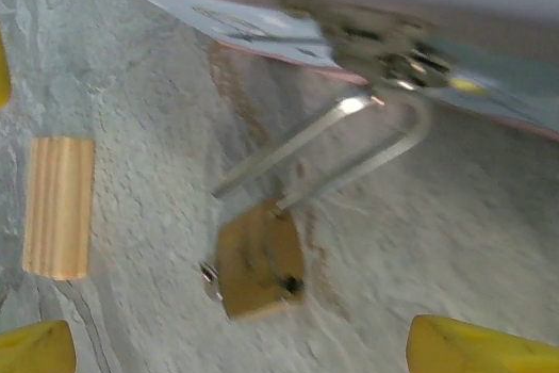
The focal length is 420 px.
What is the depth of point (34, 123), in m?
0.214
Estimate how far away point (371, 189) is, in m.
0.116
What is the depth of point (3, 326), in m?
0.218
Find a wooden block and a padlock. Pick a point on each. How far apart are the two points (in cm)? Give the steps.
Wooden block: pixel (58, 204), depth ≈ 17.5 cm
Padlock: pixel (260, 258), depth ≈ 11.5 cm
Offset in the image plane ≈ 8.3 cm
Depth offset = 17.5 - 11.5 = 6.0 cm
Distance = sqrt(offset in the image plane^2 + depth offset^2) = sqrt(8.3^2 + 6.0^2) = 10.2 cm
